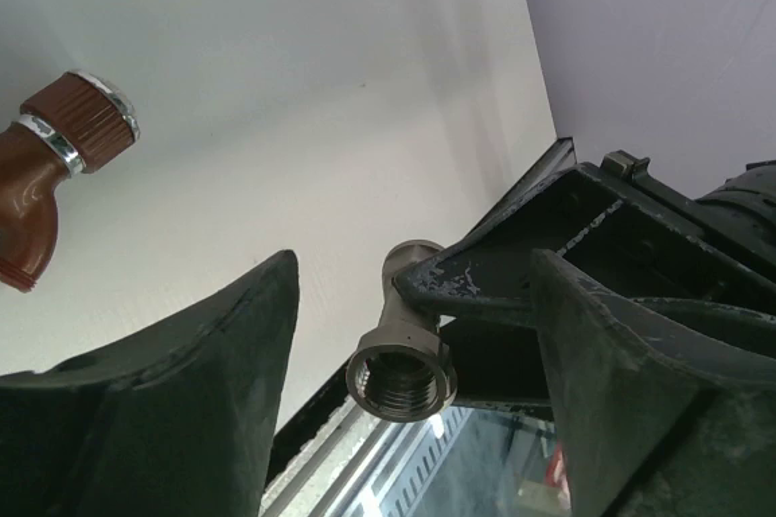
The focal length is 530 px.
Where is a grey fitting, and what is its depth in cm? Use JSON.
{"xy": [400, 374], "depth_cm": 14.0}
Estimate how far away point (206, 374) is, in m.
0.09
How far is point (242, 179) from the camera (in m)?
0.31
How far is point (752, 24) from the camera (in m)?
0.70
